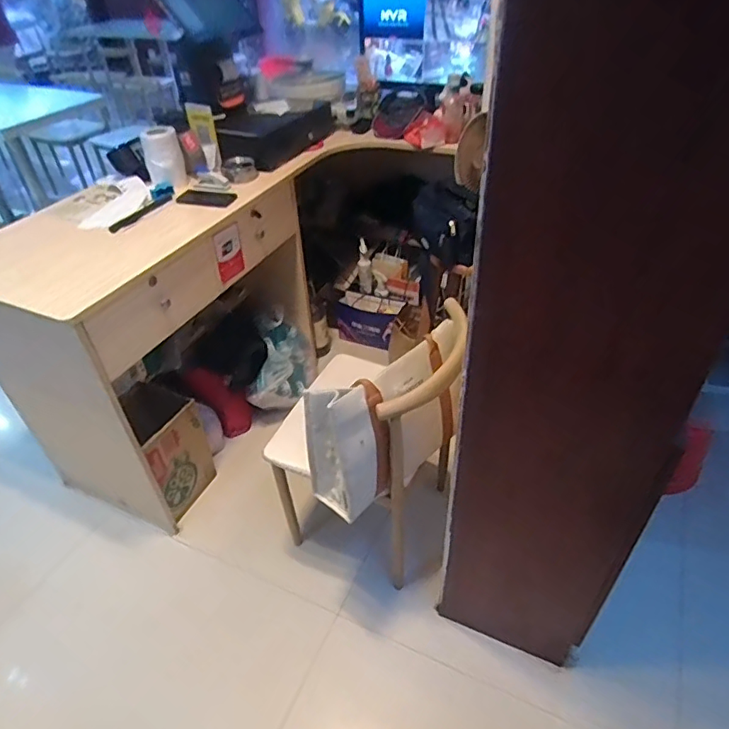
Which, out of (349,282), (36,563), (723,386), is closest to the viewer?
(723,386)

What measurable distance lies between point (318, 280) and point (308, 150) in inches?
20.41

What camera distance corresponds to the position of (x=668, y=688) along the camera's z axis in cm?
111.8

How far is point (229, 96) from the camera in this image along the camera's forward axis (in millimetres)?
1532

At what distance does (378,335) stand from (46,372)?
1.089 meters

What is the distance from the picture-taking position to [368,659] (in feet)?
3.942

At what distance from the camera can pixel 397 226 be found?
2.021 metres

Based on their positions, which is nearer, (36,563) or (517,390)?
(517,390)

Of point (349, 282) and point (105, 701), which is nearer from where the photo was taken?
point (105, 701)

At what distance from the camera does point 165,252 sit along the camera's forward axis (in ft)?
3.898

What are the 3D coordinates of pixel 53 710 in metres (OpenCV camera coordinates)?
(-0.655, 0.730, 1.113)

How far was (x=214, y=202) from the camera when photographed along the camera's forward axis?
4.467 ft

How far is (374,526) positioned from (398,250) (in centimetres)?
105.0

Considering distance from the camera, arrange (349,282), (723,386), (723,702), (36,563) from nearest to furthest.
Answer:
(723,702)
(723,386)
(36,563)
(349,282)

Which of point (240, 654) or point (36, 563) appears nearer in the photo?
point (240, 654)

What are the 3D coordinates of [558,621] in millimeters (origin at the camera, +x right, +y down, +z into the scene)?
(416, 552, 1136)

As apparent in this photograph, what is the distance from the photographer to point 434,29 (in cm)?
158.1

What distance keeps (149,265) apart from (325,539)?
84.4 cm

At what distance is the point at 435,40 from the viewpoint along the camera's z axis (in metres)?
1.597

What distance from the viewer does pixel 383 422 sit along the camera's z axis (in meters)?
1.010

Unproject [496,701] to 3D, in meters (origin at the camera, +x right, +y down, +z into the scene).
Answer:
(0.282, 0.720, 1.129)

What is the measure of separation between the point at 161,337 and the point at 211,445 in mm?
470

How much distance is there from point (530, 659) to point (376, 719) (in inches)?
14.28
